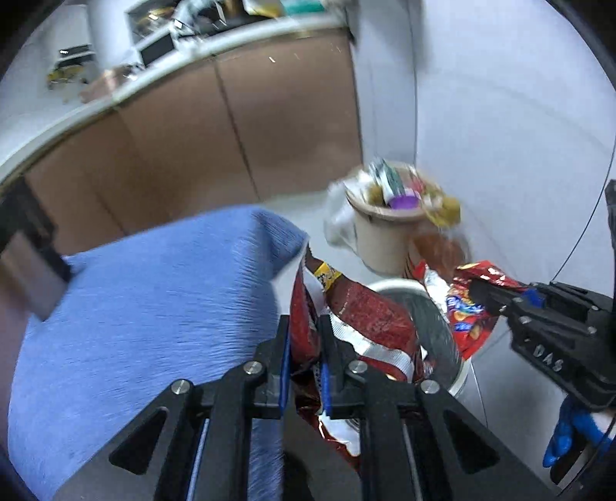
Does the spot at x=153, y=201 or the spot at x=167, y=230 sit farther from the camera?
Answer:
the spot at x=153, y=201
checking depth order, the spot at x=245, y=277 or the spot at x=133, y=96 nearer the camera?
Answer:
the spot at x=245, y=277
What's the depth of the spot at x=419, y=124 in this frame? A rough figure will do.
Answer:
0.57 m
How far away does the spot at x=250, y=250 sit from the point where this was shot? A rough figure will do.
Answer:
0.24 m
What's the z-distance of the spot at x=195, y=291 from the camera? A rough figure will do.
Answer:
0.21 m
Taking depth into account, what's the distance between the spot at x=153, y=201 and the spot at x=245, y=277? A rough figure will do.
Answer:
0.92 m
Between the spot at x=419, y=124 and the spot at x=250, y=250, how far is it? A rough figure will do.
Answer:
0.66 m
